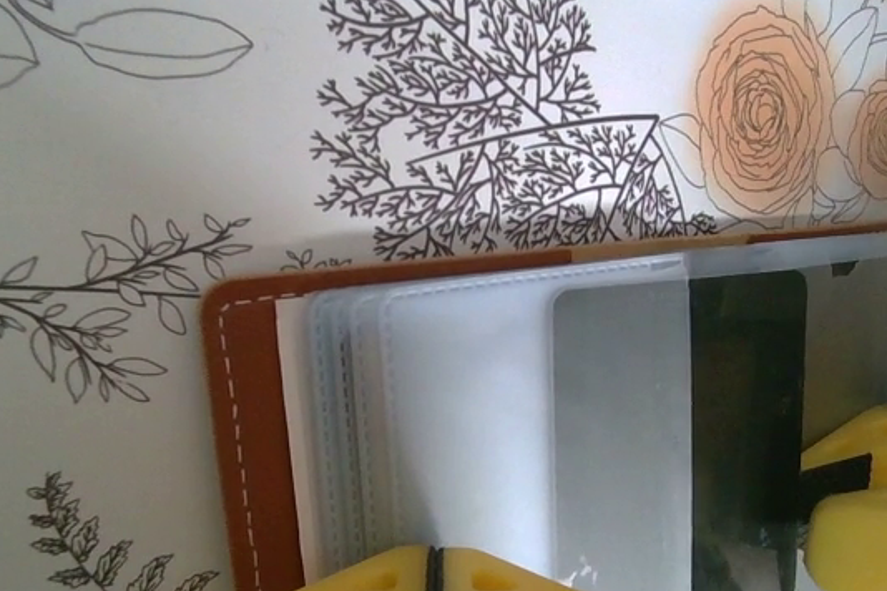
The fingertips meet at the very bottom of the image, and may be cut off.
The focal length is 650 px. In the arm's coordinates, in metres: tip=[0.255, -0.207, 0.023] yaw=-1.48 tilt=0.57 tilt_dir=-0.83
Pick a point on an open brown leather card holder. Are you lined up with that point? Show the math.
Open brown leather card holder: at (253, 440)
Going straight down, the gripper lands at: (400, 548)
Offset right in the picture ≈ -0.023 m
Offset up in the picture ≈ 0.022 m
Picture right, in the arm's axes = (cos(yaw), sin(yaw)) = (cos(-1.48), sin(-1.48)) = (0.091, -0.996)
Picture up, in the arm's axes = (-sin(yaw), cos(yaw)) = (0.996, 0.091)
Move = offset right × picture right + offset up × picture up = -0.023 × (0.091, -0.996) + 0.022 × (0.996, 0.091) = (0.020, 0.025) m
Target = tip + move = (0.255, -0.207) + (0.020, 0.025) = (0.275, -0.182) m
Length of the move = √(0.020² + 0.025²) = 0.032 m
Lined up (within 0.02 m)? 0.032 ≥ 0.02, so no
